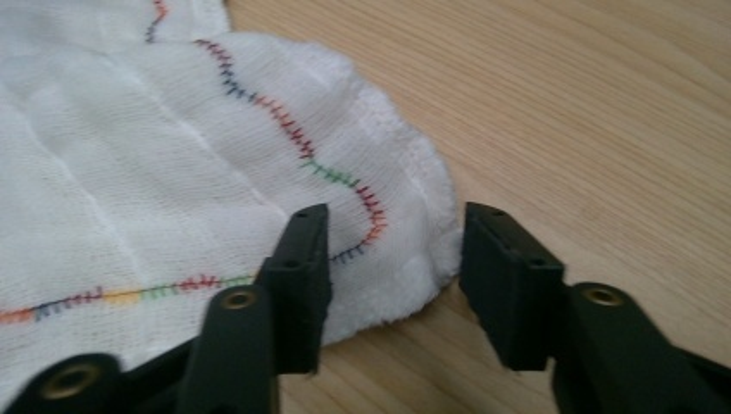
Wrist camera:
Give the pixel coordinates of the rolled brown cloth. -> No rolled brown cloth in this image
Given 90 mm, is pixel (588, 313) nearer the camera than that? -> Yep
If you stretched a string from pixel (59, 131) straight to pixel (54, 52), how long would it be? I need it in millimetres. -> 40 mm
